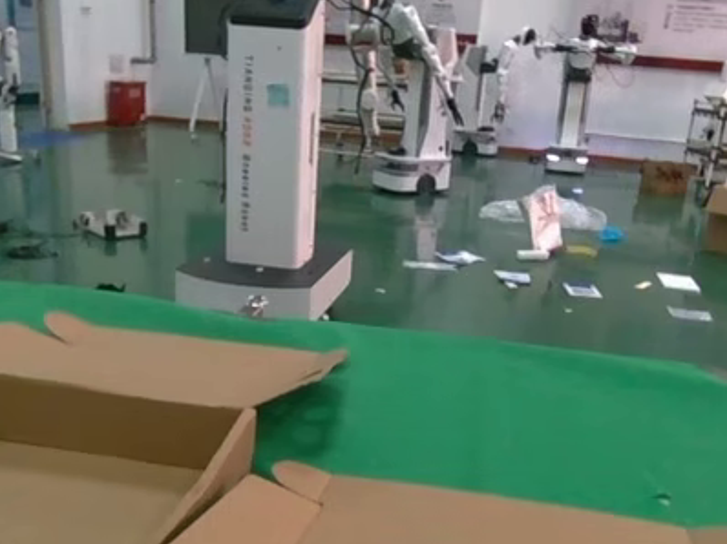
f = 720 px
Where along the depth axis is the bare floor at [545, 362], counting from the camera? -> 0.74 meters
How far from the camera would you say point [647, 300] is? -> 3.55 meters
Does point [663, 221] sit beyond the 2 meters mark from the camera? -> Yes
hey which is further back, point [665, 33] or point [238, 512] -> Point [665, 33]
